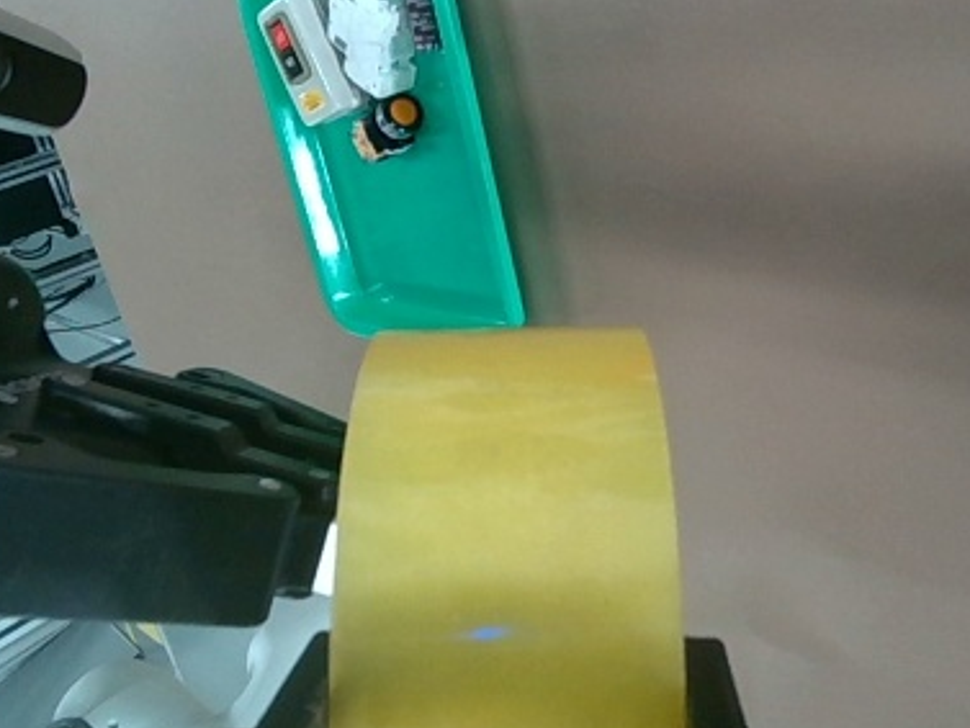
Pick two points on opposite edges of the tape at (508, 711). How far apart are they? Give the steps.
Actual span: about 5.0 cm
Edge pixels: (332, 636), (679, 633)
Span in pixels = sqrt((679 - 332)^2 + (636 - 633)^2) = 347 px
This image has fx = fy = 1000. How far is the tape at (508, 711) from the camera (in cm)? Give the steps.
Distance = focal length * actual span / span in pixels = 1000 * 5.0 / 347 = 14.4 cm
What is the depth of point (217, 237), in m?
1.116
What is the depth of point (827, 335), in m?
0.632
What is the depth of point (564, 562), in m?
0.146
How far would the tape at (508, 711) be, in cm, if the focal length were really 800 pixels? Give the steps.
Distance = focal length * actual span / span in pixels = 800 * 5.0 / 347 = 11.5 cm
